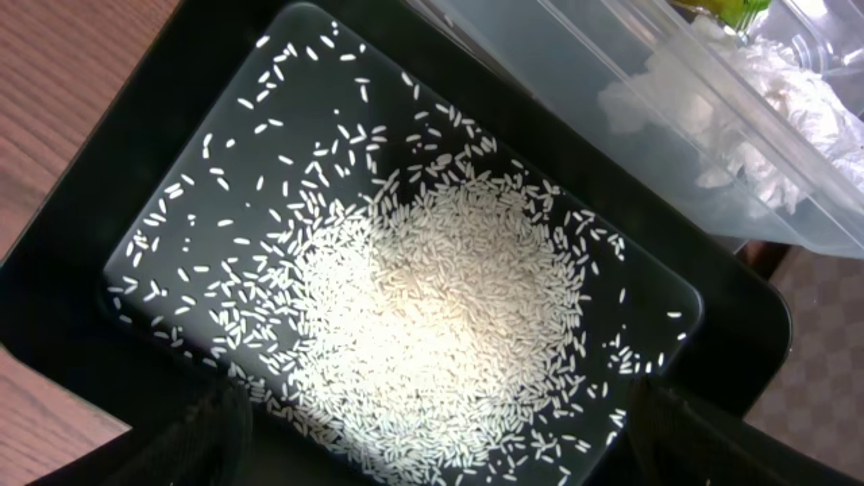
the black tray located at [58, 335] ahead of fingertips along the approach axis: 6.7 centimeters
